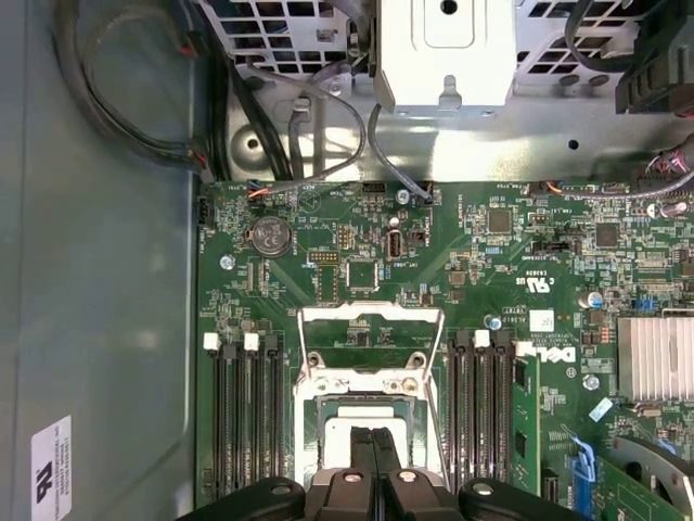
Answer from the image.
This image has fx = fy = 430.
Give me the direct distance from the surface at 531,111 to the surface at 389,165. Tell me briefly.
It comes to 5.0 inches.
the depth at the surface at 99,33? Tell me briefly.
Somewhere near 5.0 inches.
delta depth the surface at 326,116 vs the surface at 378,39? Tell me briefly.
Just about 3.7 inches.
